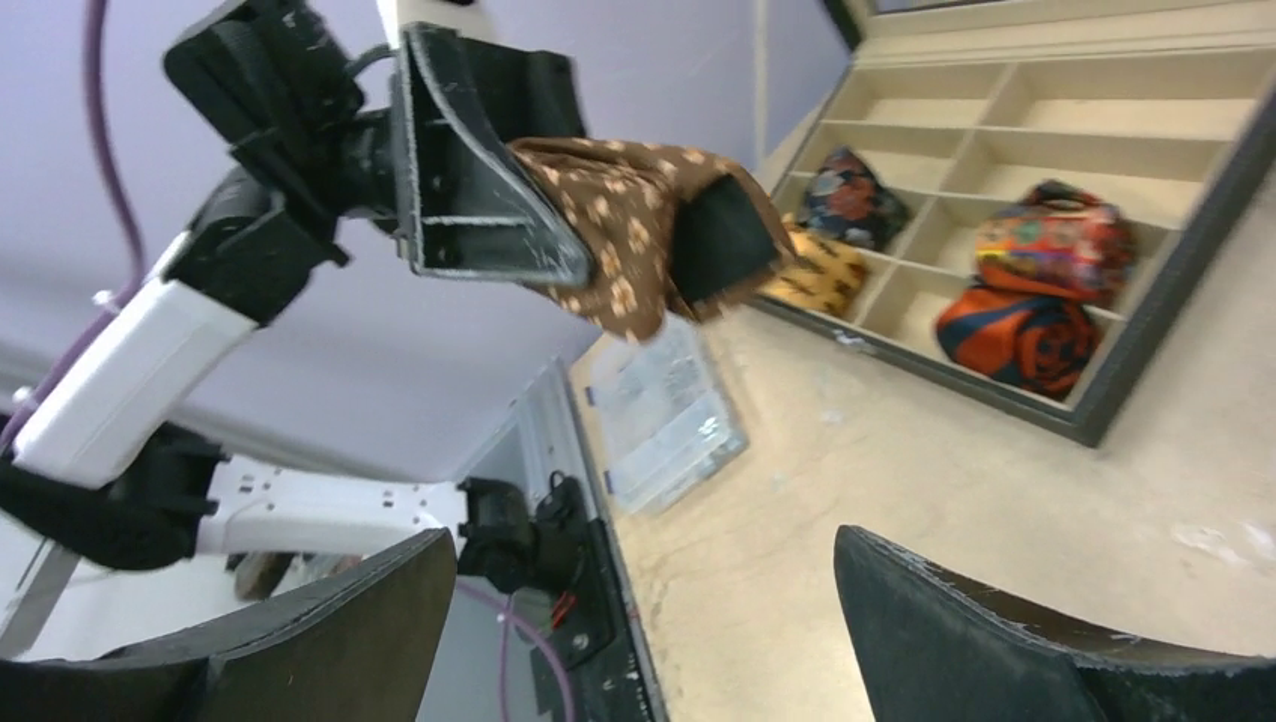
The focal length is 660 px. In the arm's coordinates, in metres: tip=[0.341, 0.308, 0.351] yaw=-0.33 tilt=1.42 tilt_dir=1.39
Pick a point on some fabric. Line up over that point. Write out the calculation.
Fabric: at (1020, 337)
Going straight down, the gripper lands at: (1074, 702)
Gap right in the picture ≈ 0.056 m (measured parallel to the ground, though from here the point appears left of the landing spot)
Gap up in the picture ≈ 0.171 m
Picture right, in the arm's axes = (cos(yaw), sin(yaw)) = (cos(-0.33), sin(-0.33)) = (0.946, -0.324)
Picture up, in the arm's axes = (-sin(yaw), cos(yaw)) = (0.324, 0.946)
Move = gap right × picture right + gap up × picture up = 0.056 × (0.946, -0.324) + 0.171 × (0.324, 0.946) = (0.108, 0.144) m
Goal = tip + move = (0.341, 0.308) + (0.108, 0.144) = (0.449, 0.452) m
Length of the move = √(0.108² + 0.144²) = 0.180 m
Lined up already (within 0.02 m)? 0.180 ≥ 0.02, so no
